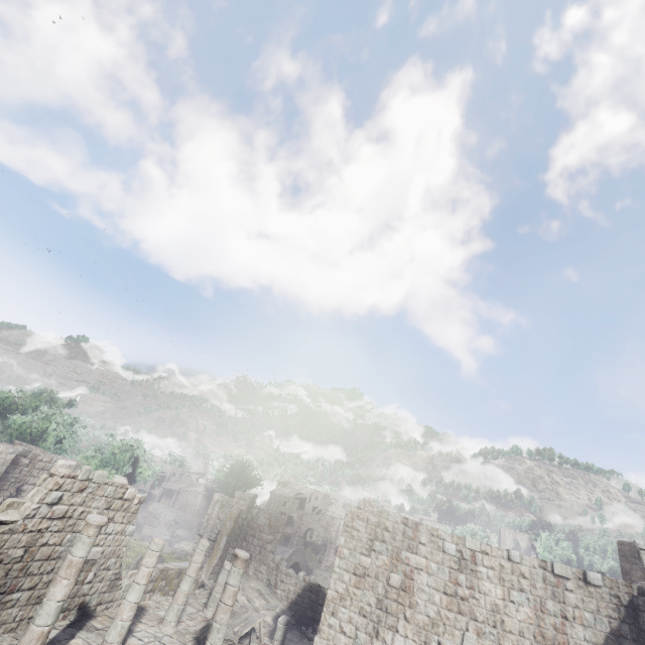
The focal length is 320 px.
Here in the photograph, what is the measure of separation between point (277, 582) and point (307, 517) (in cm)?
4151

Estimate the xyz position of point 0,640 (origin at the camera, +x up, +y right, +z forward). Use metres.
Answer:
(-9.61, -9.73, 9.74)

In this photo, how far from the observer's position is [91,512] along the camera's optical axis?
12312 mm

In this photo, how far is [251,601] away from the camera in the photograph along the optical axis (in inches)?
747

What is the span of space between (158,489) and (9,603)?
7910 cm

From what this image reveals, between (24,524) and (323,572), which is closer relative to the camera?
(24,524)

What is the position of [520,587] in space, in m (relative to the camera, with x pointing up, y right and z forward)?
(-9.61, 7.19, 11.71)

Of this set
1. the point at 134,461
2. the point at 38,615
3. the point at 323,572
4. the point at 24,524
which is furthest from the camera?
the point at 323,572

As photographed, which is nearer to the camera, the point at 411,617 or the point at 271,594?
the point at 411,617

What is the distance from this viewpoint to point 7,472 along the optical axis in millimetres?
19891

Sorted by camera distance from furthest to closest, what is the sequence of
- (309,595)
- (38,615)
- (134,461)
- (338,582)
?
1. (134,461)
2. (309,595)
3. (338,582)
4. (38,615)

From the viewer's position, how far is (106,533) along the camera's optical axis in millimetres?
13055

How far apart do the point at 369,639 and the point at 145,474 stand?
90.2ft

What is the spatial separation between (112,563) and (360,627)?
10387mm

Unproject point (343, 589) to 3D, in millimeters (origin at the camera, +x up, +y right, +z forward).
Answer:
(-10216, 792, 12359)

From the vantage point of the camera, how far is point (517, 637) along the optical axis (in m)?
11.0

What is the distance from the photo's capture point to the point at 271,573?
21.4 meters

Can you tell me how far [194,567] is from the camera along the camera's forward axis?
14.7m

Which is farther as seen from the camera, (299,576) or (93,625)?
(299,576)

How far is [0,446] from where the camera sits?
1905cm

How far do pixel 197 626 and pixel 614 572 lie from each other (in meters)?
73.0

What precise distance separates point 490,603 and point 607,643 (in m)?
3.45

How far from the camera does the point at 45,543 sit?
428 inches
